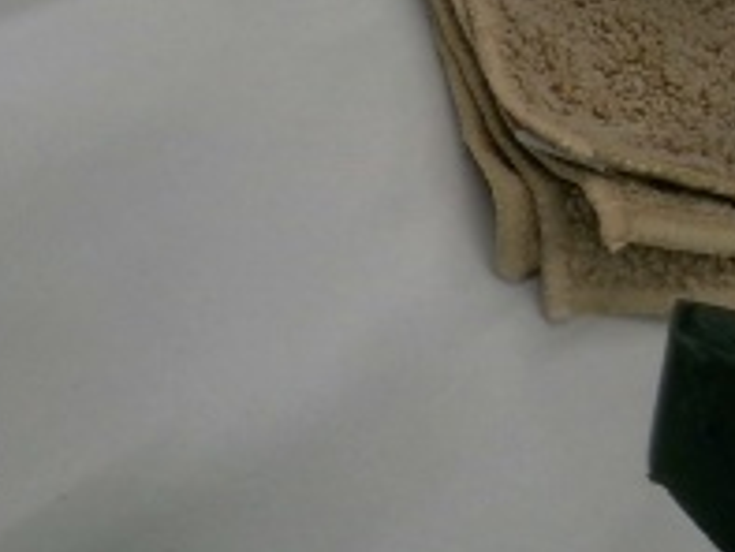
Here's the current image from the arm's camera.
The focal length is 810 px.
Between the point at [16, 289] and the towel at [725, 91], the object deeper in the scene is the towel at [725, 91].
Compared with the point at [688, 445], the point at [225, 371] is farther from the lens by 6 cm.
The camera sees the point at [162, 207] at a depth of 16 cm.
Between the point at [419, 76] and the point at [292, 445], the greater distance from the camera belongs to the point at [419, 76].
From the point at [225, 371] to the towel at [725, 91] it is 14 cm.
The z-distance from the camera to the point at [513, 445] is 15 cm.
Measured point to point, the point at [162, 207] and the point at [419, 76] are 7 cm apart.
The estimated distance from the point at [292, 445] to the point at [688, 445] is 7 cm.
